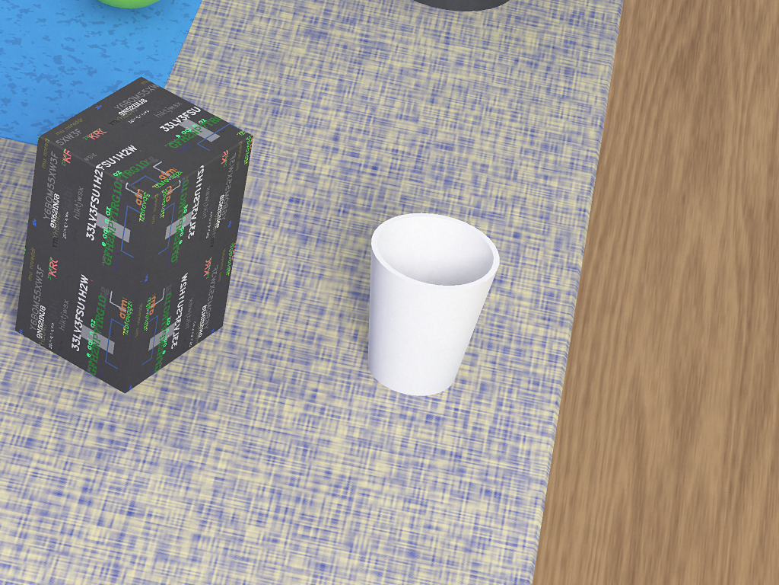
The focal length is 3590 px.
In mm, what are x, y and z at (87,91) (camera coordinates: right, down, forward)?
(-170, -113, 2019)

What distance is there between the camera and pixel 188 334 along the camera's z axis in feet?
6.001

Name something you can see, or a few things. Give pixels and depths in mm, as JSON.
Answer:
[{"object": "box", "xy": [131, 232], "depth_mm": 1750}]

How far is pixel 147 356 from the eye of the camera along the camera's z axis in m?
1.802

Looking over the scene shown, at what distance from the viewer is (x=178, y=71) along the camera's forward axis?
205.2cm

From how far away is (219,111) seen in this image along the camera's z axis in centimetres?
202.5

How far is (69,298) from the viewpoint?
1.795m

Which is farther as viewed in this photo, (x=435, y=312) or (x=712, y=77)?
(x=712, y=77)

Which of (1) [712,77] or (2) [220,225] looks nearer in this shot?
(2) [220,225]

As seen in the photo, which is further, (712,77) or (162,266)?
(712,77)

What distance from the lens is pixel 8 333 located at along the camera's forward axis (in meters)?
1.827

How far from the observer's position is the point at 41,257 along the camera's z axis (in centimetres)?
179.4

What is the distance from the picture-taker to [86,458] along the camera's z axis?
1.754 metres

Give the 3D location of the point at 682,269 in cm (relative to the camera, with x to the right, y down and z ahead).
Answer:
(28.4, -2.3, 347.9)

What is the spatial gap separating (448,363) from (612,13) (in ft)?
1.388

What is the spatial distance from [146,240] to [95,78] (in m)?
0.304

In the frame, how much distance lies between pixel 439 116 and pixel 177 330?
302 mm

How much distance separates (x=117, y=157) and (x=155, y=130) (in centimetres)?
3.3
